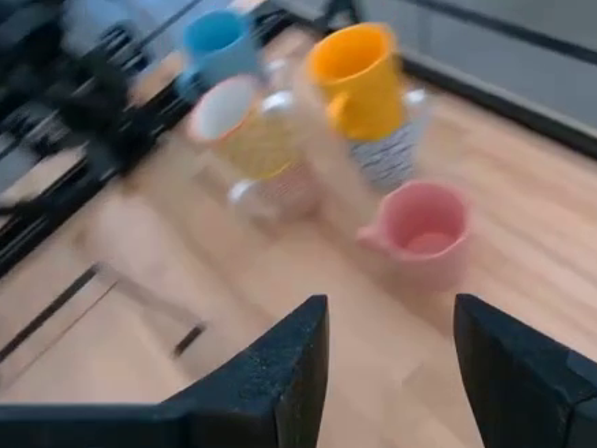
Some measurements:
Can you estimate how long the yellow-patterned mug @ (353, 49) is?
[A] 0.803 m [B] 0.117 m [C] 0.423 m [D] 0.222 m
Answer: [B] 0.117 m
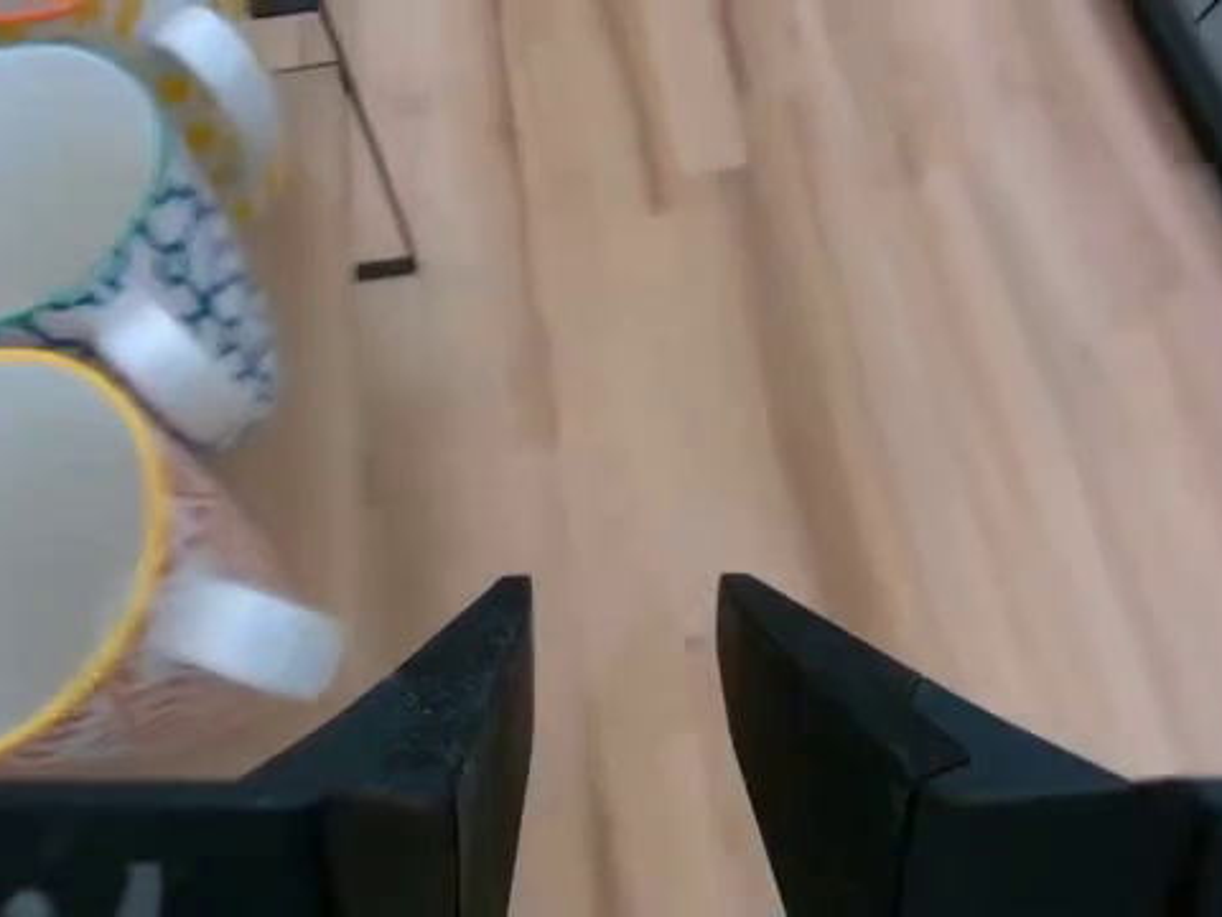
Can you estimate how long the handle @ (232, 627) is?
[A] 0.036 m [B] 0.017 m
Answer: [A] 0.036 m
